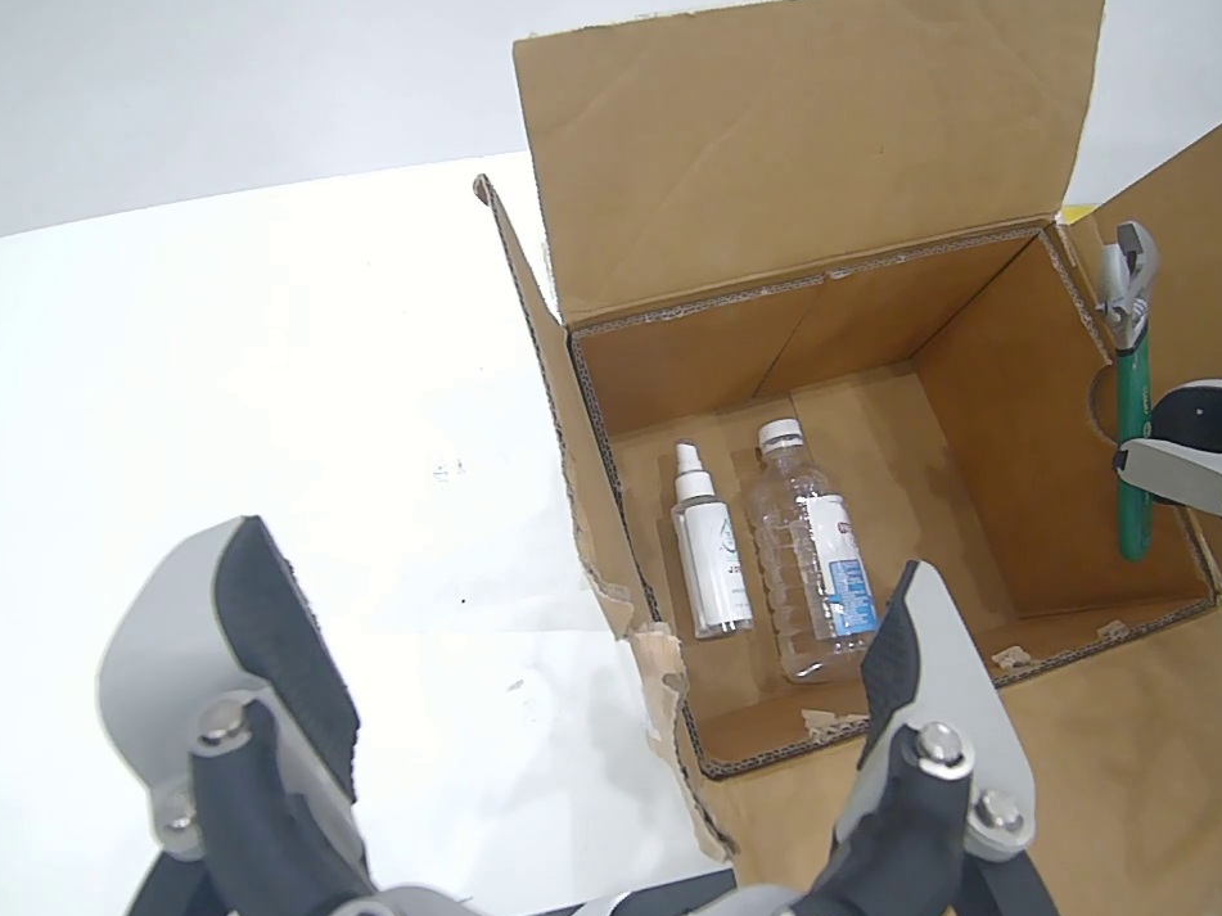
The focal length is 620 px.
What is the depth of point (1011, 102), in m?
0.299
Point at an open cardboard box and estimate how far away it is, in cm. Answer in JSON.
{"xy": [811, 98], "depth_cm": 27.8}
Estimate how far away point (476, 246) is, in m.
0.506
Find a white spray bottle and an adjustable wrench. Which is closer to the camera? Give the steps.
White spray bottle: at (708, 559), depth ≈ 41.5 cm
Adjustable wrench: at (1128, 369), depth ≈ 31.0 cm
Comparison: 31.0 < 41.5
Closer: adjustable wrench
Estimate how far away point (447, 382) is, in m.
0.479
